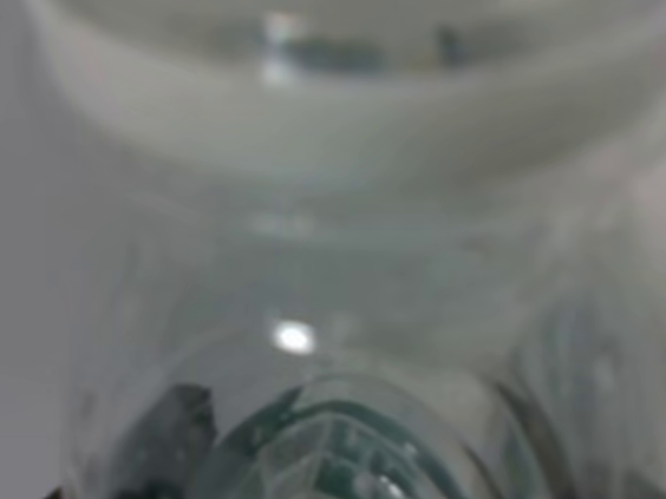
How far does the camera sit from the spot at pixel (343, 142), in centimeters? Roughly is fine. I'd estimate 28 cm.
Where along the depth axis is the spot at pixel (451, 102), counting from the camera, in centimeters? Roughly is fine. It's roughly 28 cm from the lens.
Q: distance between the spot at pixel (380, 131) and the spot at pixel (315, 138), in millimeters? Straight line: 26 mm.
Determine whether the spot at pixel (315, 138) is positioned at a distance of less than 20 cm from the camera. no
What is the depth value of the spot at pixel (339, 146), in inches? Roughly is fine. That's 11 in.
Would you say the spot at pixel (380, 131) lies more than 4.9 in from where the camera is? yes
